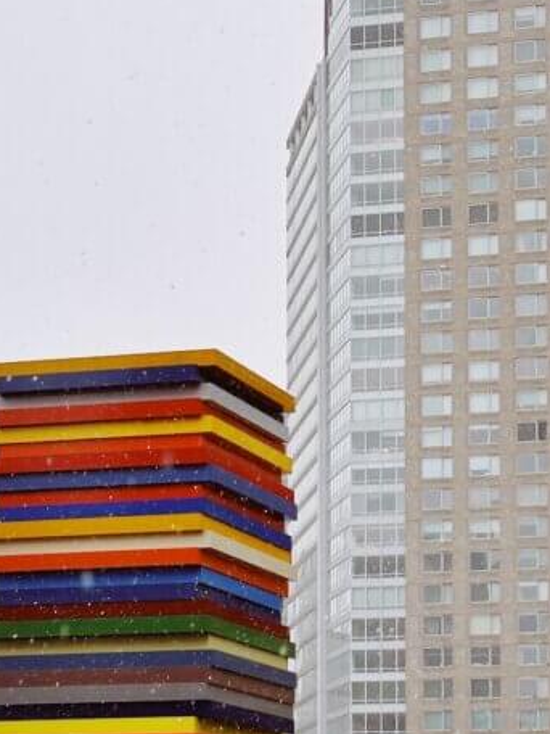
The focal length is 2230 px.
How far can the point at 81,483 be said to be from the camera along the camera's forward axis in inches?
720

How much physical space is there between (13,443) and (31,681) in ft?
6.52

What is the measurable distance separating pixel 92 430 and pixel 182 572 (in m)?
1.46

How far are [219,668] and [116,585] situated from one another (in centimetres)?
107

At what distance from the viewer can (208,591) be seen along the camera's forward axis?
17835 mm

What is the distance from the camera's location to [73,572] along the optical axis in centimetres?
1817

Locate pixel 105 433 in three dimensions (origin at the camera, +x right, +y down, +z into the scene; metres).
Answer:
(-1.39, 0.55, 18.32)

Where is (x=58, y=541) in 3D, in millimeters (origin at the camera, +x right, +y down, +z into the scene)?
(-1762, 1425, 18275)

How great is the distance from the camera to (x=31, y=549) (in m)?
18.3

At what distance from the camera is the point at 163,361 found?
1834cm

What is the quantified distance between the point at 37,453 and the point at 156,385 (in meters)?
1.18

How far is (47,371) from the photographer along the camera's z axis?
18613 mm

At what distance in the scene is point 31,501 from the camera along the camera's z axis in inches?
727

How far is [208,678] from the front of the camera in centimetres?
1766

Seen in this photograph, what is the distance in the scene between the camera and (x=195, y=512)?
17.9 m

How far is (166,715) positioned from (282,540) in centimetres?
232

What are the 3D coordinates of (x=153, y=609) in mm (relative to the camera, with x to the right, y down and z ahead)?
(-971, 1938, 17873)

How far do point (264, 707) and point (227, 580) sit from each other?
4.13 feet
